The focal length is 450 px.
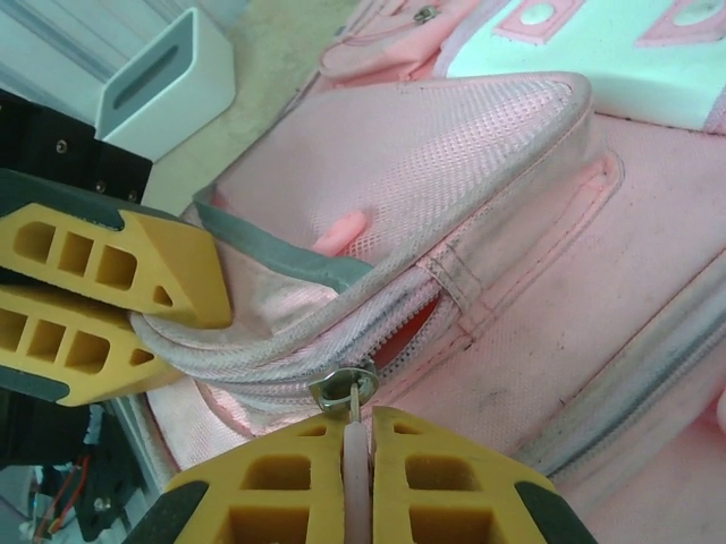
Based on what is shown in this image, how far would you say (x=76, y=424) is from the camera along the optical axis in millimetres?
393

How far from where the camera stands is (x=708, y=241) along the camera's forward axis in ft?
0.401

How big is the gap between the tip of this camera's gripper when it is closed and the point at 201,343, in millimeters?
46

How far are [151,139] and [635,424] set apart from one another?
21.89 inches

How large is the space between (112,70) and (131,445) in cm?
46.6

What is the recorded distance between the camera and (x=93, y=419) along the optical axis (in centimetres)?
40.6

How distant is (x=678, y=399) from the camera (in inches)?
4.53

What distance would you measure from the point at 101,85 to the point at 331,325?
62.9cm

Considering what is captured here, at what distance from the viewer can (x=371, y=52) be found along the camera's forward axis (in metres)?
0.229

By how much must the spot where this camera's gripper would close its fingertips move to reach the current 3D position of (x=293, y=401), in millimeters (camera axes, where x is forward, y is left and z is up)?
(9, 16, 3)

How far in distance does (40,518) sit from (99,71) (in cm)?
50.4

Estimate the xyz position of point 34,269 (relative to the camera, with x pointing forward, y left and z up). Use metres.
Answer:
(0.119, 0.087, 0.000)

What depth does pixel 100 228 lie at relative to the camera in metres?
0.119

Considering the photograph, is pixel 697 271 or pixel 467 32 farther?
pixel 467 32

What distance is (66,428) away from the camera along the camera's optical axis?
0.387 meters

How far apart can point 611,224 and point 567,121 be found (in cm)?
3.9

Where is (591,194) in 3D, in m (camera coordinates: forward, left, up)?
(0.133, -0.069, 0.022)

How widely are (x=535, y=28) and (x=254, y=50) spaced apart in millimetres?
438

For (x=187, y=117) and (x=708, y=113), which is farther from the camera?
(x=187, y=117)

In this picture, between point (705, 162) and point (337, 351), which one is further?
point (705, 162)

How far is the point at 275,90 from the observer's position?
0.477 meters

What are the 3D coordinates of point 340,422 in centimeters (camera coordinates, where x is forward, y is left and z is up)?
(8.4, 0.4, -2.9)

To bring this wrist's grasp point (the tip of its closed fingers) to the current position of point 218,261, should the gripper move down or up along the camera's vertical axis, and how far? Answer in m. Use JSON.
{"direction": "up", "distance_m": 0.037}

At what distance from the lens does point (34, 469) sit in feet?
1.435

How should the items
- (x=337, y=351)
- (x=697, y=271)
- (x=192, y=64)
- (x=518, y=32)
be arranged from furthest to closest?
1. (x=192, y=64)
2. (x=518, y=32)
3. (x=697, y=271)
4. (x=337, y=351)

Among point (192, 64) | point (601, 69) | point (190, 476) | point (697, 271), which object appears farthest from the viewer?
point (192, 64)

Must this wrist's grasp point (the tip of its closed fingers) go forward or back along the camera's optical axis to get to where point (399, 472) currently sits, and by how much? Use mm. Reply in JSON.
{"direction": "back", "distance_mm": 26}
